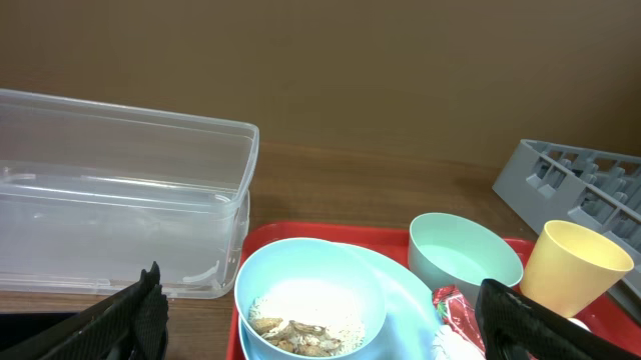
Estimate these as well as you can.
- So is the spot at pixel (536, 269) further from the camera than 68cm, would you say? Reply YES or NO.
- NO
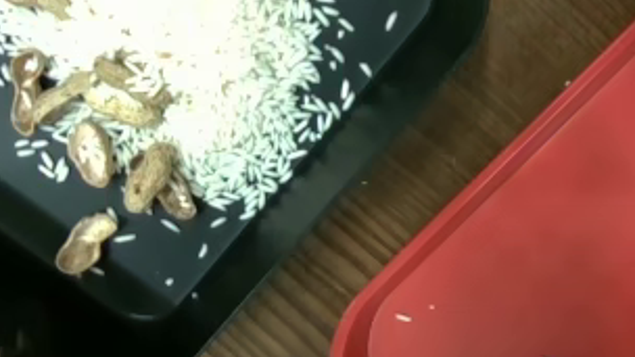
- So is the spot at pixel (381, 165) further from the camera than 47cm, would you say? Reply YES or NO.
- NO
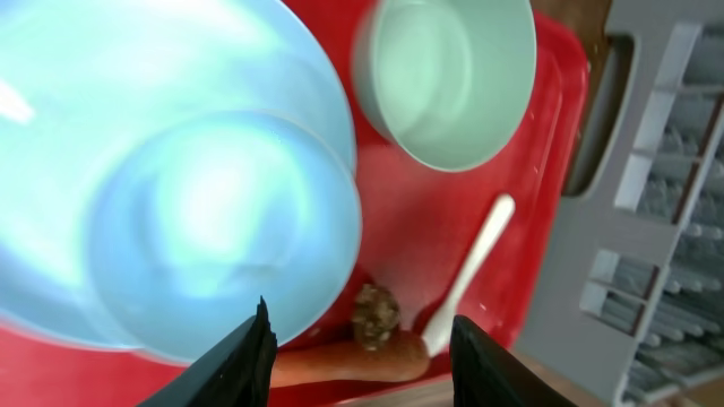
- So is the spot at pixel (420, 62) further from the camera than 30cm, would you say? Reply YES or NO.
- NO
